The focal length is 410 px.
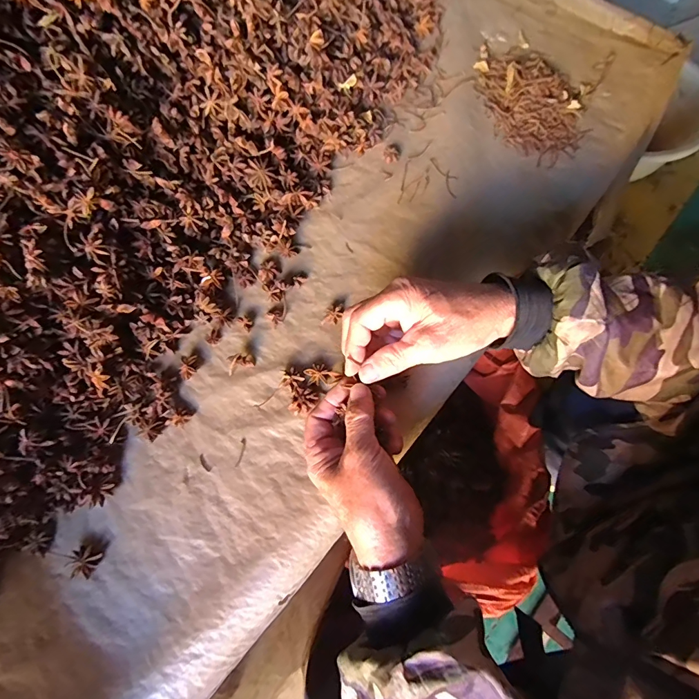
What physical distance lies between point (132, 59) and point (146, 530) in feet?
1.47

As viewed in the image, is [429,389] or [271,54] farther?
[271,54]

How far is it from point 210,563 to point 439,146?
1.642 feet

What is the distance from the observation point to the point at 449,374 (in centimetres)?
40.1

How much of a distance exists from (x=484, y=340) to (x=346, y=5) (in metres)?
0.46

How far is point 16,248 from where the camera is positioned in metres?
0.36

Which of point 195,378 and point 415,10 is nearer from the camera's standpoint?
point 195,378

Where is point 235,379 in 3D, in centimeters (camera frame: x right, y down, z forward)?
(-11.5, 3.0, 41.1)

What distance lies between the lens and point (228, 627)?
332 mm

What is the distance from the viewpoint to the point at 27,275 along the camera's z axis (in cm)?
35.6

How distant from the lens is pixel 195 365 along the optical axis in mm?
416

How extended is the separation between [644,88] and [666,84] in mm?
46

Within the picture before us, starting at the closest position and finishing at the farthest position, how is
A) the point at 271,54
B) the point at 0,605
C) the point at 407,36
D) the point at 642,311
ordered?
the point at 642,311
the point at 0,605
the point at 271,54
the point at 407,36

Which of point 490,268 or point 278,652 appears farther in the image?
point 278,652

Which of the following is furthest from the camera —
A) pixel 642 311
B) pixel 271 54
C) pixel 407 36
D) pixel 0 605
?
pixel 407 36

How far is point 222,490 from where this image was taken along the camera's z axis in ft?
1.24

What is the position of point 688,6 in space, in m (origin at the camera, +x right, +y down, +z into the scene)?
(1.143, -1.157, 1.378)

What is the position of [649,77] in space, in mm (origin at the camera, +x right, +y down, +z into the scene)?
(367, -332, 499)

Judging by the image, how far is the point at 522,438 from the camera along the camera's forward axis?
0.60m

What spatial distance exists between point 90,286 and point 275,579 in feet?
1.04

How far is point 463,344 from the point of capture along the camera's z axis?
30.4cm

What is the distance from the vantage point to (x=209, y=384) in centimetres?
41.3

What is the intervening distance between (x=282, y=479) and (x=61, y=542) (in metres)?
0.21
